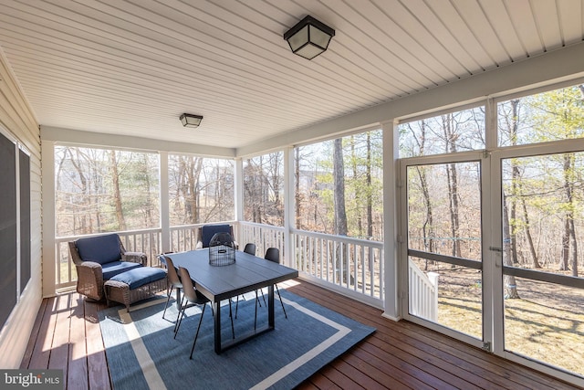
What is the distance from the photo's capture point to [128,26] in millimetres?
1694

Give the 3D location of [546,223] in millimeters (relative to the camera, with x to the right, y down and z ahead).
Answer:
(2266, 252, 2270)

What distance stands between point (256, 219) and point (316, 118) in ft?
14.0

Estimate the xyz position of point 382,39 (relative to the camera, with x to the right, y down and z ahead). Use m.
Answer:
(0.68, -1.16, 1.91)

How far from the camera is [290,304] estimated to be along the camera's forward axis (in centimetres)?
368

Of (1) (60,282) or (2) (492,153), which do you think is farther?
(1) (60,282)

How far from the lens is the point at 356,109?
140 inches

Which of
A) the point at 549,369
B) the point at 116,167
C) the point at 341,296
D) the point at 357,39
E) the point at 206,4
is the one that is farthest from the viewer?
the point at 116,167

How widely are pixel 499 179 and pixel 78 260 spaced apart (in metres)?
5.62

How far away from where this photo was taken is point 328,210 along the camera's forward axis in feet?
19.9

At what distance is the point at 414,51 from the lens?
209cm

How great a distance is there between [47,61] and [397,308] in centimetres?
441

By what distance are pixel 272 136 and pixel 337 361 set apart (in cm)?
397

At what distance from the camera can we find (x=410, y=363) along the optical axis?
2.41m

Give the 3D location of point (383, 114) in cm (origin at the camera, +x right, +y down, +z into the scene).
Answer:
(120, -105, 332)

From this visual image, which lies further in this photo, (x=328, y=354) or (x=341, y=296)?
(x=341, y=296)

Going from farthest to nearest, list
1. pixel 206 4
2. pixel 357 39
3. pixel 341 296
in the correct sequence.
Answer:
pixel 341 296, pixel 357 39, pixel 206 4

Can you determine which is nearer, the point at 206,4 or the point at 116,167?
the point at 206,4

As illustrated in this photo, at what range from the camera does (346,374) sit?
2.29 metres

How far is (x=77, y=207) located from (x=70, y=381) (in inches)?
220

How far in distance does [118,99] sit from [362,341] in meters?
3.92

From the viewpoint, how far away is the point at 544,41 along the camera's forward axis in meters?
1.98

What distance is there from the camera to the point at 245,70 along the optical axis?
2.36 metres
